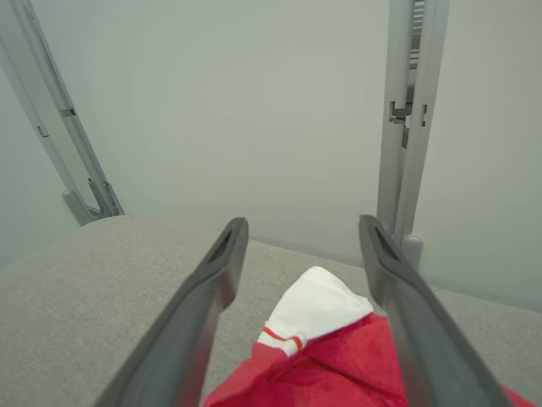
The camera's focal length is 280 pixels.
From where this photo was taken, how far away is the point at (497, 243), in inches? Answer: 18.7 inches
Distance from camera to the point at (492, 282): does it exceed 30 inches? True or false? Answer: False
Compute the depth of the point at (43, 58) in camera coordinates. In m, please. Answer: 0.862 meters
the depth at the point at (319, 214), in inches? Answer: 26.1 inches
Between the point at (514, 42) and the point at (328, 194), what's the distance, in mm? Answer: 399 millimeters
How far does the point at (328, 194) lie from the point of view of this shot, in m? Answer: 0.624 meters
